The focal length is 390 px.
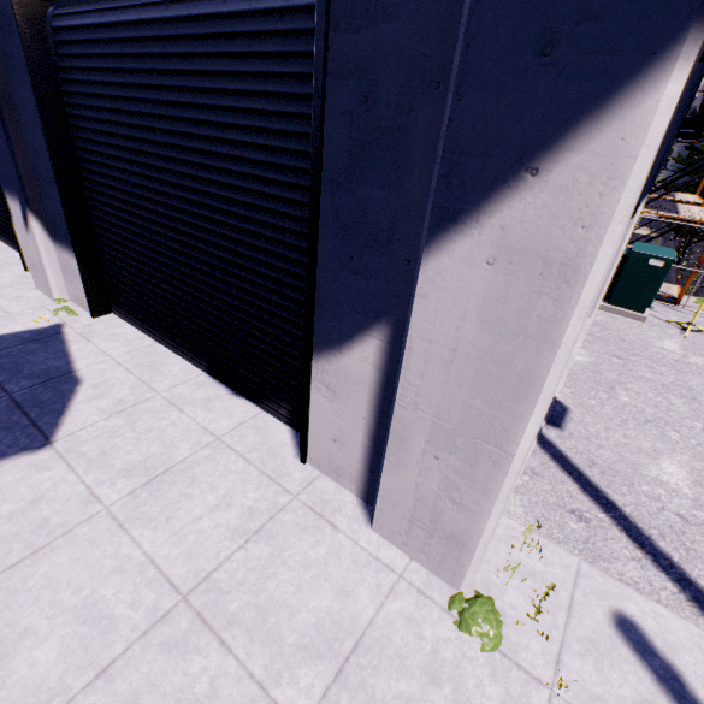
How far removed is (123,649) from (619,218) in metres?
4.06

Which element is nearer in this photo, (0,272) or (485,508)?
(485,508)

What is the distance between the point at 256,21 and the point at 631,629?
5.80 meters

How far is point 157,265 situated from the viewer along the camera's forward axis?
5.40m

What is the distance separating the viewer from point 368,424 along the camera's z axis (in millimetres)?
3549

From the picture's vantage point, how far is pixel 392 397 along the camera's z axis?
3032mm

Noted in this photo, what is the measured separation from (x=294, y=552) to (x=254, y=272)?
280 centimetres

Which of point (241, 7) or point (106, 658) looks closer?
point (106, 658)

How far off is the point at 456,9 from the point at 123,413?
5.09 m

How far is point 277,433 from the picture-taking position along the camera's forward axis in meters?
4.74

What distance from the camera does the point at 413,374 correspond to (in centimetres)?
277

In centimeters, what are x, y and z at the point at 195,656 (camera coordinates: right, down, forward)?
(-110, 214, 278)

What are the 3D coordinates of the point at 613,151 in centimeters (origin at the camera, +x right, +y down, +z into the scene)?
(114, -88, 166)

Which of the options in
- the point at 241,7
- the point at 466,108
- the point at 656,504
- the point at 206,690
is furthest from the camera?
the point at 656,504

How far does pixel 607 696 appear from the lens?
2806mm

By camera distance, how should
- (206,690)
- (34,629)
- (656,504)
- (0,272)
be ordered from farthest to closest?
1. (0,272)
2. (656,504)
3. (34,629)
4. (206,690)

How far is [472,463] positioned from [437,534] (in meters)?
0.88

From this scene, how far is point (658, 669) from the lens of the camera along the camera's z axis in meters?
2.98

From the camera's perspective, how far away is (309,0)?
272 centimetres

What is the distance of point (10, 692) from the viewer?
2532 mm

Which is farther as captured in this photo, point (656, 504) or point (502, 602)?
point (656, 504)

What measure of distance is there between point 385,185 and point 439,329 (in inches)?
40.9

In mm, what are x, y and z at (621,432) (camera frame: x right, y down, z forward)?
(3916, 1161, 5617)
